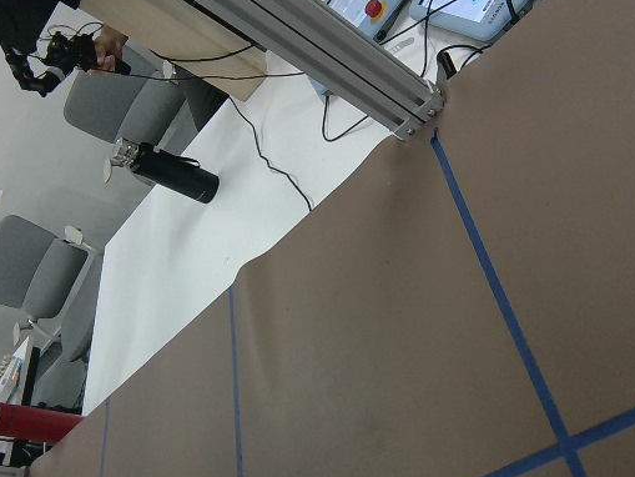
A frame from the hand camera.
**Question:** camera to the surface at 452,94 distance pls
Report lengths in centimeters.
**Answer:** Somewhere near 63.1 cm.

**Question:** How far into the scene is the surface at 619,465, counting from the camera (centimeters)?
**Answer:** Somewhere near 38.2 cm.

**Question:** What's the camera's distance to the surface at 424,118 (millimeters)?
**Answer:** Approximately 637 mm.

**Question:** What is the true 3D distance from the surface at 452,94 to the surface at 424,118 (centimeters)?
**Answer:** 3.9 cm or so.

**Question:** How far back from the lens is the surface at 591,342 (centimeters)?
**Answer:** 42.3 cm.

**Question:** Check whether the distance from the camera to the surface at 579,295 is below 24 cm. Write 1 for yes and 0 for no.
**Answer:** 0

